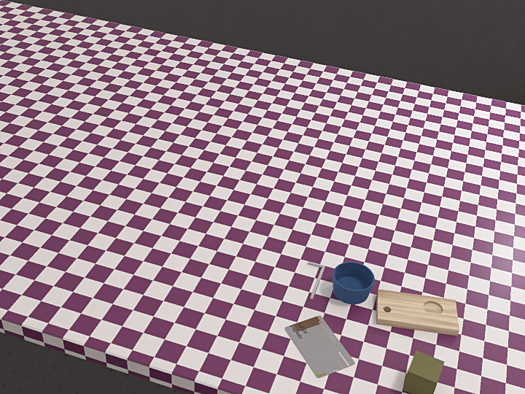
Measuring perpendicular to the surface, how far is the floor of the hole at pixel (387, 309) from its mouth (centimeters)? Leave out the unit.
0.8
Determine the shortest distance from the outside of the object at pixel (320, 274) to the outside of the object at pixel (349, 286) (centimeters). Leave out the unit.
1.9
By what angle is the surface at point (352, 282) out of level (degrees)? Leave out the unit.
0
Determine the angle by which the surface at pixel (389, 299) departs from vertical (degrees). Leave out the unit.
90
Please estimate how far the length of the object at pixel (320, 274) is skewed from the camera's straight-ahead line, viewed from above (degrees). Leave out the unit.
16
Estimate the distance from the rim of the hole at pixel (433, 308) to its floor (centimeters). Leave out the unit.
0.4
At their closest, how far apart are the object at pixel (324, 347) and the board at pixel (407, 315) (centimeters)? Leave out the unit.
5.9
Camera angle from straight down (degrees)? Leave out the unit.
53
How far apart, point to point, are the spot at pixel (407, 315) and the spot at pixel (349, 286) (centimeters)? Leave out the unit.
8.8
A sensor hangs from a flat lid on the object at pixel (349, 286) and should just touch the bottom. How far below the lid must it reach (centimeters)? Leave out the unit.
2.3
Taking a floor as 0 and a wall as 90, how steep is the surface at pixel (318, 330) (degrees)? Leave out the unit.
0
